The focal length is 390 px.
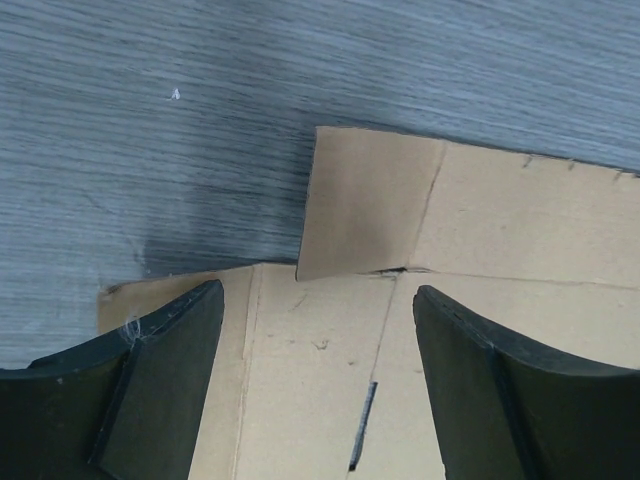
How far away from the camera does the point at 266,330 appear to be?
0.565ft

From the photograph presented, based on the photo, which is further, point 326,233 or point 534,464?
point 326,233

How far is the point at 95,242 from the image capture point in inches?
5.70

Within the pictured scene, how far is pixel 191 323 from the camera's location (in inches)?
4.50

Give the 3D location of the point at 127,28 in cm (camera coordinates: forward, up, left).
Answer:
(12.4, 6.8, 6.2)

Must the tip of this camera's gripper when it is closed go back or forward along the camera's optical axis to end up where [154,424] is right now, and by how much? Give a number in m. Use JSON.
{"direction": "back", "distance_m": 0.059}

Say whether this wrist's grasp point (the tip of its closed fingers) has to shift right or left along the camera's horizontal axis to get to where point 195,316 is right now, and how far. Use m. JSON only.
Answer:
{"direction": "left", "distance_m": 0.035}

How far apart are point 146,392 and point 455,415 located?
3.05 inches

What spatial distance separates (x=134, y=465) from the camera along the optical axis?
0.082 metres

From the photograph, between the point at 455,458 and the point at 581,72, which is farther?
the point at 581,72

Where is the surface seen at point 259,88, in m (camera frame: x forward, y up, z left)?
(0.138, 0.054, 0.022)

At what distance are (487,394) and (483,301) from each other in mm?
118

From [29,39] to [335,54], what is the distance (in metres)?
0.097

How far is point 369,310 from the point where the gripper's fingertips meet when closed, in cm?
4.2

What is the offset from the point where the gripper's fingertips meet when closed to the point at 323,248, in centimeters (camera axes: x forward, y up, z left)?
(0.3, 1.4, -0.3)

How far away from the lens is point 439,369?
117 millimetres

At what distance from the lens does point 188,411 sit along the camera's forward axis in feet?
0.369

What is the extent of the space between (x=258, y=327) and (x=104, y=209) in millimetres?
77

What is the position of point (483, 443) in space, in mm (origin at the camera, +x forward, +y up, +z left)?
(85, -44, -36)

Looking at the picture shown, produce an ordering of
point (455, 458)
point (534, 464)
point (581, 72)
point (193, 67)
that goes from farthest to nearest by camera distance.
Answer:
point (581, 72)
point (193, 67)
point (455, 458)
point (534, 464)

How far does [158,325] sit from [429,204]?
0.117 meters

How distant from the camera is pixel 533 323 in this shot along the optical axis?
0.673ft

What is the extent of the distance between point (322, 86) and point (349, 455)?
0.611 ft

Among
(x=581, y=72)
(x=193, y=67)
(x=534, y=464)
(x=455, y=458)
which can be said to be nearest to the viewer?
(x=534, y=464)

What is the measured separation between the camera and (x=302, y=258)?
0.493 ft

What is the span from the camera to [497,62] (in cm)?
15.3

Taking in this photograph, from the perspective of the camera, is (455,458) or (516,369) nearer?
(516,369)
